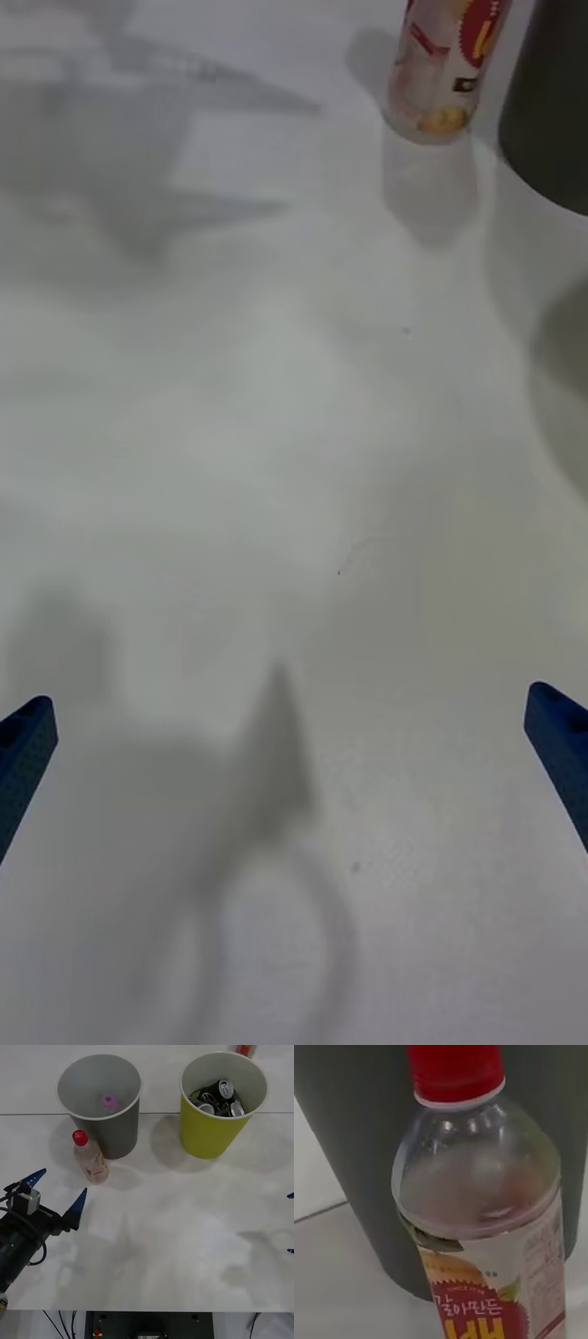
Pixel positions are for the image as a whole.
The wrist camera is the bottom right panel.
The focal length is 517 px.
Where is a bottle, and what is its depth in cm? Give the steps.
Location: (483, 1242)
Opposite edges: (401, 1221), (561, 1210)
Size in pixels = √((561 − 401)² + (1221 − 1210)²) = 160 px
True size ≈ 6.4 cm
Distance = focal length × true size / size in pixels = 517 × 6.4 / 160 = 20.7 cm
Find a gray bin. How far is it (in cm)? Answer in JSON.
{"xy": [332, 1057], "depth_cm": 22.8}
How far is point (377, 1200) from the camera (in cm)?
29.7
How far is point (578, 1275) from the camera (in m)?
0.35
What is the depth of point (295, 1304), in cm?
37.2
